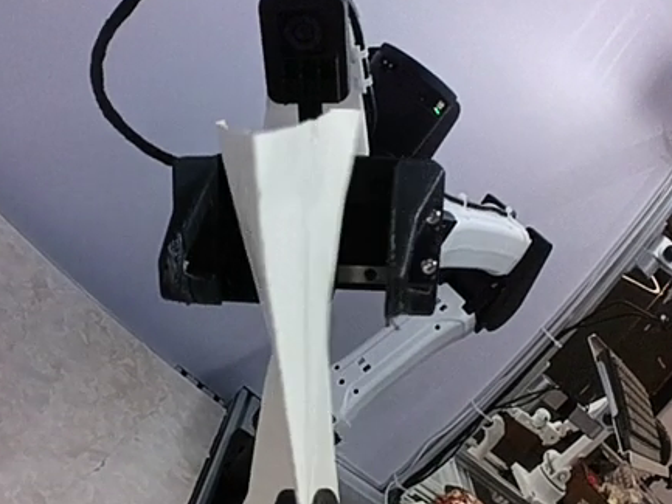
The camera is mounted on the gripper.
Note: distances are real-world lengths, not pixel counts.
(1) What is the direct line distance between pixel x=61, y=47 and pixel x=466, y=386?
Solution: Pixel x=466, y=386 lies at a distance from pixel x=61, y=47 of about 78.5 centimeters.
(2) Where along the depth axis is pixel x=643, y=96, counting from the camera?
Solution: The camera is separated from pixel x=643, y=96 by 70.1 centimeters.
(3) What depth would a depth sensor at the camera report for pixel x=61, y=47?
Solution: The scene depth at pixel x=61, y=47 is 69.4 centimeters.
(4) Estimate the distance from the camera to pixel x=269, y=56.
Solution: Pixel x=269, y=56 has a depth from the camera of 21.3 centimeters.
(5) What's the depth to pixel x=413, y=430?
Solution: As far as I can tell, pixel x=413, y=430 is 80.9 centimeters from the camera.
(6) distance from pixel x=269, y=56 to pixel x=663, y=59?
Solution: Measured point to point, pixel x=269, y=56 and pixel x=663, y=59 are 73.3 centimeters apart.
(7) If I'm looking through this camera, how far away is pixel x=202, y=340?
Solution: In camera coordinates, pixel x=202, y=340 has a depth of 78.3 centimeters.
